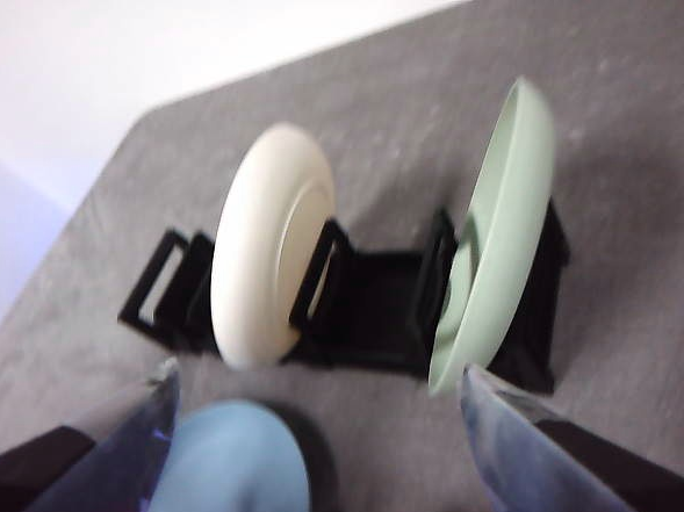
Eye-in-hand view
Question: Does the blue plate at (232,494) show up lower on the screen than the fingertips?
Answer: yes

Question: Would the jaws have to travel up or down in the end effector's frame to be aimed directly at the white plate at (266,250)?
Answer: down

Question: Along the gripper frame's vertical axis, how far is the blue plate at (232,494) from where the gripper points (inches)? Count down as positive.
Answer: 9.9

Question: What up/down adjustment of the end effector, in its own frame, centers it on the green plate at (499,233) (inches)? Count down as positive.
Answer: -0.2

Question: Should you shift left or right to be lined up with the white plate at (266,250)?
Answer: left

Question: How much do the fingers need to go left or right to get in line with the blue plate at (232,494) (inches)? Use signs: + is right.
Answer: -2.9

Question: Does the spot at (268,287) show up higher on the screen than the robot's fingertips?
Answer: yes

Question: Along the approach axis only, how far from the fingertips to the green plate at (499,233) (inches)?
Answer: 4.4

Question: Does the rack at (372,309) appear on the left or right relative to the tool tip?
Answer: right

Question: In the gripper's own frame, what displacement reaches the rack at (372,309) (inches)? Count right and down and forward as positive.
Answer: [1.8, 4.9, 12.2]

